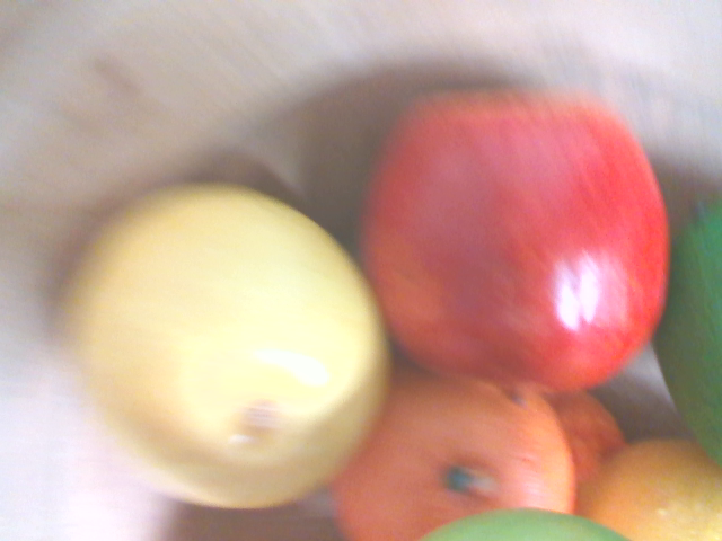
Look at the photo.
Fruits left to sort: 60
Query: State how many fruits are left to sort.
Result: There are 60 fruits left to sort.
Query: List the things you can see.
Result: I can see a blurry group of round, fruit-like objects in red, pale yellow, orange and green on a pale surface.
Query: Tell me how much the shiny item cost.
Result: I can't tell what it cost from a photo.
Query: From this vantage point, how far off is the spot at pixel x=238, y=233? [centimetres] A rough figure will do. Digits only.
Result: 15
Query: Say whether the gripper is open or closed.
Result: I can't tell, because no gripper is visible in the photo.
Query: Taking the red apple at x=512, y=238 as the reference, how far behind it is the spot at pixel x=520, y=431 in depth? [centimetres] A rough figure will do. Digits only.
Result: 3
